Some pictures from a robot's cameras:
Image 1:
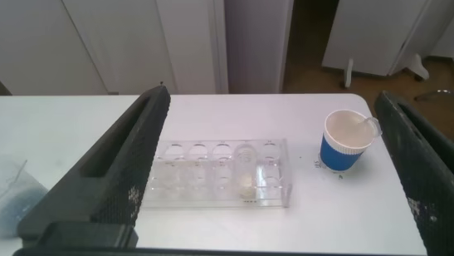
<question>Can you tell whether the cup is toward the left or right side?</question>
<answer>Right.</answer>
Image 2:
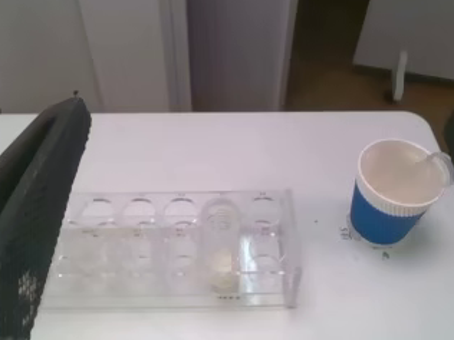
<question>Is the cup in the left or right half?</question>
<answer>Right.</answer>
